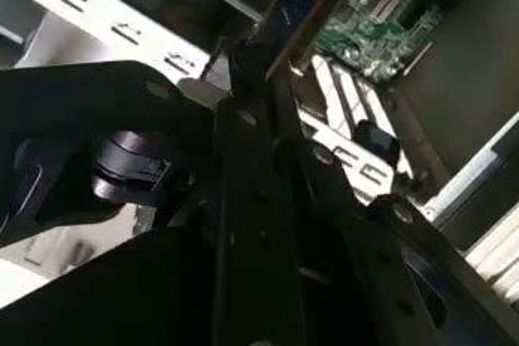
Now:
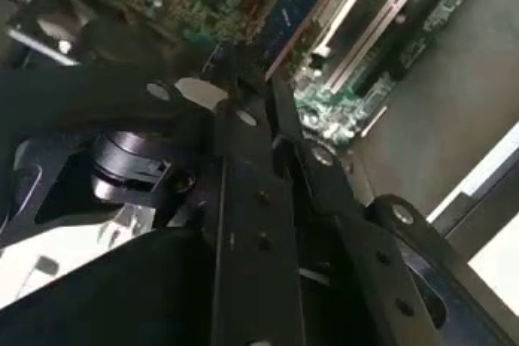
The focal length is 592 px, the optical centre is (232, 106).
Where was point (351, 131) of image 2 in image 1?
[393, 69]
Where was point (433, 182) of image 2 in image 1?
[495, 104]
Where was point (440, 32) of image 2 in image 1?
out of view
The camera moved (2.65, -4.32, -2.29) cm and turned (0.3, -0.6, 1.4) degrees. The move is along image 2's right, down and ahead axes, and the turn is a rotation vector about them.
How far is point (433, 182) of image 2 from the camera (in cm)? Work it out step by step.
Match in image 1: (495, 104)
Lens distortion: small
With the camera's turn undone = (495, 104) rotated by (-0.3, 0.6, -1.4) degrees = (502, 101)
Parallax in y = 101 - 182 = -81 px
Pixels from centre = 101 - 106 = -5 px
Depth = (focal length * move down - pixels from centre * move ahead) / parallax = (592 * (-4.32) - (-5) * (-2.29)) / (-81) = (-2557.44 - 11.45) / (-81) = -2568.89 / (-81) = 31.7 cm
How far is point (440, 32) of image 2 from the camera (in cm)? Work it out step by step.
Match in image 1: out of view, so can't triangulate
Depth by eye: about 37.8 cm
